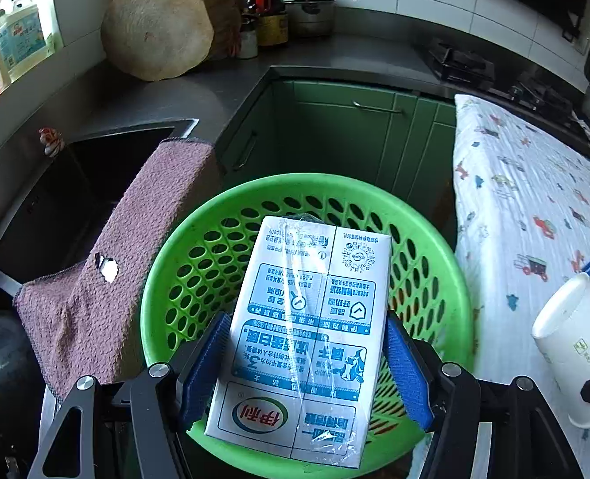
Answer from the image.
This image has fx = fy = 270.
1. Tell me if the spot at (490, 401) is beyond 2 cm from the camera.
Yes
